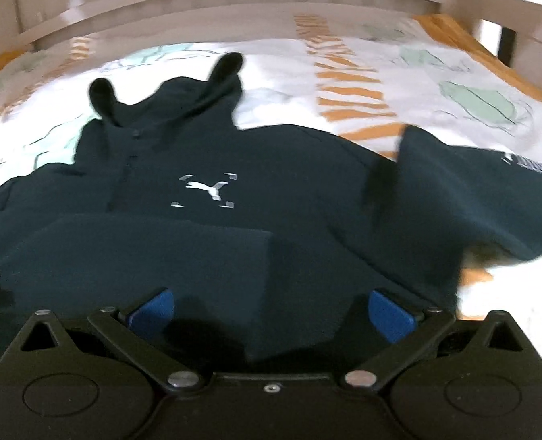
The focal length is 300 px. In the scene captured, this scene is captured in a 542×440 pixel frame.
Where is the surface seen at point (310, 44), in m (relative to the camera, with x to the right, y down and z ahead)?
(0.086, -0.387, 0.576)

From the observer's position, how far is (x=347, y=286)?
14.9cm

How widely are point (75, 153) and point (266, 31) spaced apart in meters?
0.609

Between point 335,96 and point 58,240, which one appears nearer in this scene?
point 58,240

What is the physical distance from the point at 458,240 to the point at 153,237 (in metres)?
0.175

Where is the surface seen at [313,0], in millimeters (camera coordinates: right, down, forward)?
(138, -730, 792)

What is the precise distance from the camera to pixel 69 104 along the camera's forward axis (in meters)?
0.437

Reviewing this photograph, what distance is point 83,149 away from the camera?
27.2 cm

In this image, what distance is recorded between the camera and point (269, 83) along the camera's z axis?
0.398 metres

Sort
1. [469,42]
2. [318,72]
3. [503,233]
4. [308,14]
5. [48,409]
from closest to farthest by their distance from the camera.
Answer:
[48,409] → [503,233] → [318,72] → [469,42] → [308,14]

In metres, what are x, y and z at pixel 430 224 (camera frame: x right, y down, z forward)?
(0.076, 0.002, 0.129)

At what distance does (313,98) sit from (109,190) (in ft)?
0.850

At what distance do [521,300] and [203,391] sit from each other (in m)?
0.187

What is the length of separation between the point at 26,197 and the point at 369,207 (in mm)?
321

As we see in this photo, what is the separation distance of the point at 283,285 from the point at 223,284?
3.2 cm

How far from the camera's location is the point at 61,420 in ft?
0.117

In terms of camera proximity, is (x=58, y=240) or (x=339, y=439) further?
(x=58, y=240)

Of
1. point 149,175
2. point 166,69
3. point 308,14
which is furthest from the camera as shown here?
point 308,14

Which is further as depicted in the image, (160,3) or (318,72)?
(160,3)

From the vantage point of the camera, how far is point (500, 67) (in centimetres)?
48.0

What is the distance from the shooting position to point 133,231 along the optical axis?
18.9 centimetres

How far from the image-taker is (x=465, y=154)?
20.8 centimetres

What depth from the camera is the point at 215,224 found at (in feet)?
0.646
